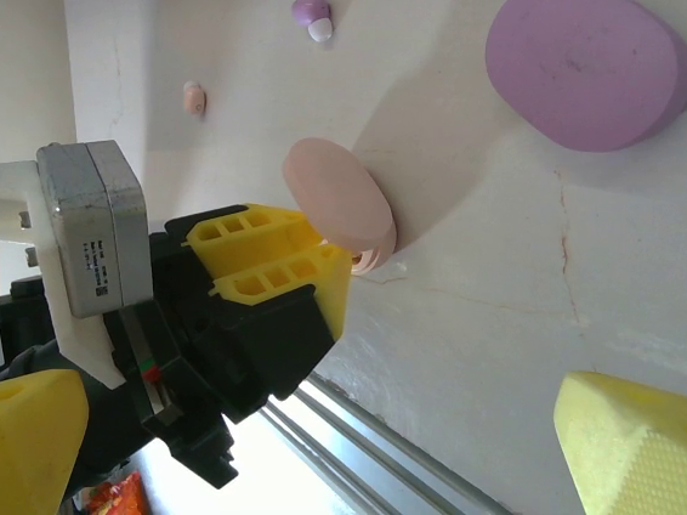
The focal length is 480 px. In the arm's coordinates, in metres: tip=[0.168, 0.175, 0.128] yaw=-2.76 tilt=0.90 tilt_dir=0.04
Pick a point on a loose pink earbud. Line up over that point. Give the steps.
Loose pink earbud: at (193, 97)
Going straight down, the gripper lands at: (577, 276)
Gap right in the picture ~ -0.279 m
Gap up in the picture ~ 0.073 m
Picture right, in the arm's axes = (cos(yaw), sin(yaw)) = (cos(-2.76), sin(-2.76)) = (-0.928, -0.372)
Picture up, in the arm's axes = (-sin(yaw), cos(yaw)) = (0.372, -0.928)
Move = gap right * picture right + gap up * picture up = -0.279 * (-0.928, -0.372) + 0.073 * (0.372, -0.928) = (0.286, 0.036) m
Goal = tip + move = (0.168, 0.175) + (0.286, 0.036) = (0.454, 0.211) m
Length of the move = sqrt(0.286**2 + 0.036**2) = 0.288 m
Already lined up (within 0.02 m)? 0.288 >= 0.02, so no
